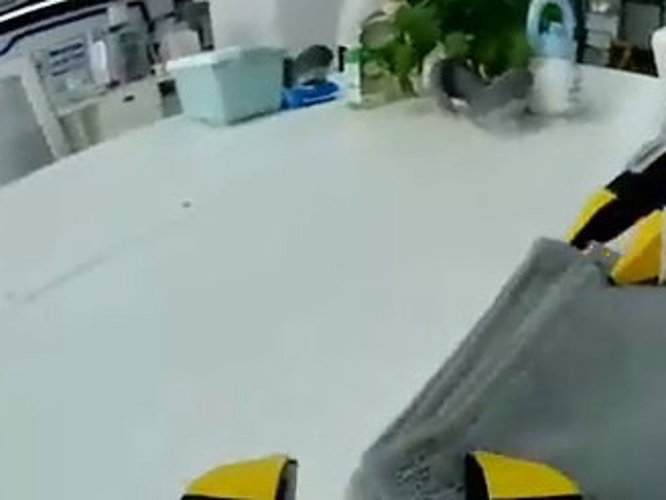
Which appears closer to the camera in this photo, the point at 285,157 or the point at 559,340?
the point at 559,340

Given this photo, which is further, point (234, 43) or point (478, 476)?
point (234, 43)

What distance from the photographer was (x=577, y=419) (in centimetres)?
12.8

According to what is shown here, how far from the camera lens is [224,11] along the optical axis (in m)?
3.227

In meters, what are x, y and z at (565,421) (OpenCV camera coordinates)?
(0.082, 0.062, 0.129)

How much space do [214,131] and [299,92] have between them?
18.8 cm

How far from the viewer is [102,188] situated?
0.537 metres

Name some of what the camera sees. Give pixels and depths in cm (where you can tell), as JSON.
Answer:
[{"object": "light blue box", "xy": [228, 84], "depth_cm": 70.7}, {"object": "gray towel", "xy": [638, 399]}, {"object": "green plant", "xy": [465, 13], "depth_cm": 57.2}]

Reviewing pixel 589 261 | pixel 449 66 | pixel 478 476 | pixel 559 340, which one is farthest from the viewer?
pixel 449 66

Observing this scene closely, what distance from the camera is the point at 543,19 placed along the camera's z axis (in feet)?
1.815

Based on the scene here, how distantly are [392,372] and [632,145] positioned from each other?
507 mm

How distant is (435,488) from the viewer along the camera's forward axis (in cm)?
10.8

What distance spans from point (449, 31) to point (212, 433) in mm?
635

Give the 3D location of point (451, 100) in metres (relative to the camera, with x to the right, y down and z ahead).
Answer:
(0.181, -0.237, 0.631)

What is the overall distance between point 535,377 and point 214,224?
0.300m

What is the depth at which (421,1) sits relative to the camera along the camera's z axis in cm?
61.8

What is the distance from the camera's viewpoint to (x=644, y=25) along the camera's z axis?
4172mm

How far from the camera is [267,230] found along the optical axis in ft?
1.148
